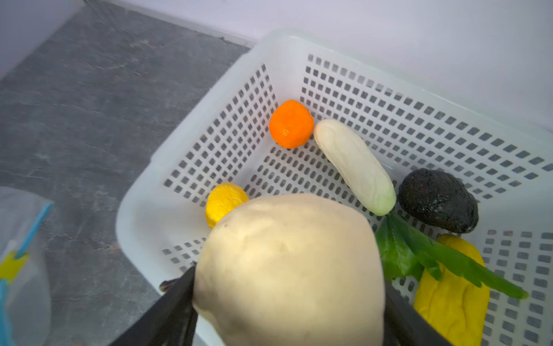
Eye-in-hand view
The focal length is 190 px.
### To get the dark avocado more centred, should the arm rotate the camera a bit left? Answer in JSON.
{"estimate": "no"}

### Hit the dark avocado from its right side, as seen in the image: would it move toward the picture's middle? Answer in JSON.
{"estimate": "yes"}

